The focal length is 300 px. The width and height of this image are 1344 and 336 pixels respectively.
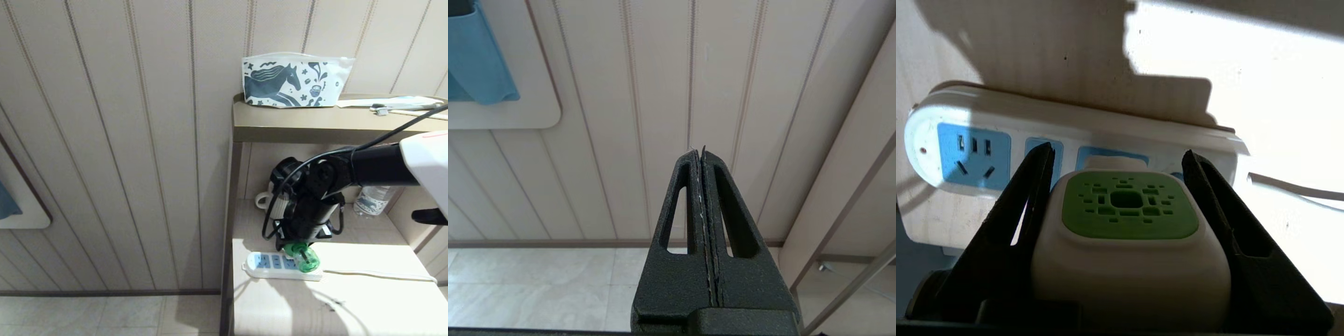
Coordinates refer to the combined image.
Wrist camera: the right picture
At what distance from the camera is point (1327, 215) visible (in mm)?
221

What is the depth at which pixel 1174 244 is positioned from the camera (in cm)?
7.4

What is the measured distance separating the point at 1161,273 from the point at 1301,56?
141mm

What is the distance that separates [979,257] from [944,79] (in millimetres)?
127

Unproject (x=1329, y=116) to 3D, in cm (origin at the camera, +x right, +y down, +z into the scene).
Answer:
(11.5, -2.8, 17.6)

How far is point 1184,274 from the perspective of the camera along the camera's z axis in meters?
0.07

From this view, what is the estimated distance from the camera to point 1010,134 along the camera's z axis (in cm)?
15.1

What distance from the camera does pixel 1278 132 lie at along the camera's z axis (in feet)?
0.59

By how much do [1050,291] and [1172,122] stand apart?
0.406 feet

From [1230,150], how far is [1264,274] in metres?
0.10

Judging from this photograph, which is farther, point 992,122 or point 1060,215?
point 992,122

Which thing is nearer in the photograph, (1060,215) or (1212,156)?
(1060,215)

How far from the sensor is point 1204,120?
0.573 feet

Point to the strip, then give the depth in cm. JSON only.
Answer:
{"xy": [980, 140], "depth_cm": 15.2}

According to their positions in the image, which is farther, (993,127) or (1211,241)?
(993,127)

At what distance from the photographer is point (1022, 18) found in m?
0.14

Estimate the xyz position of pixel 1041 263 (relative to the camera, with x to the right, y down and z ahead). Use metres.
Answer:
(-0.019, 0.023, 0.070)

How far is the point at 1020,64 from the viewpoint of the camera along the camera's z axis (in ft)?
0.50
